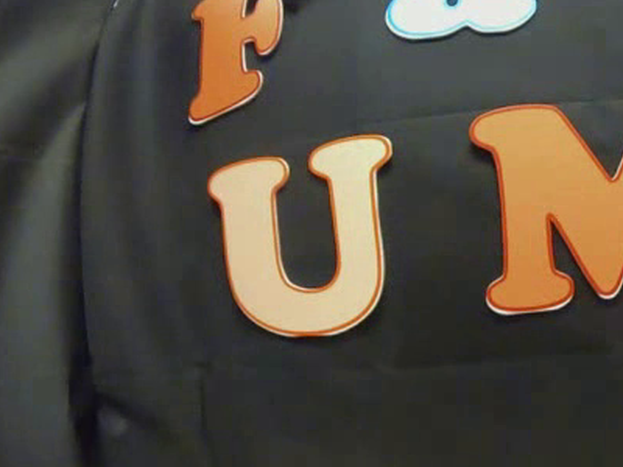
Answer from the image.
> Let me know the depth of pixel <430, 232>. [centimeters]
68.1 centimeters or so.
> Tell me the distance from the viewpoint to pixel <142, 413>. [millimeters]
851 millimeters.
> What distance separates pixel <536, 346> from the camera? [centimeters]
Roughly 61.8 centimeters.
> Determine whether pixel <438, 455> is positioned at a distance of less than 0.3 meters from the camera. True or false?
false
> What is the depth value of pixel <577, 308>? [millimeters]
598 millimeters.
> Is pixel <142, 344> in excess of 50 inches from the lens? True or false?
false
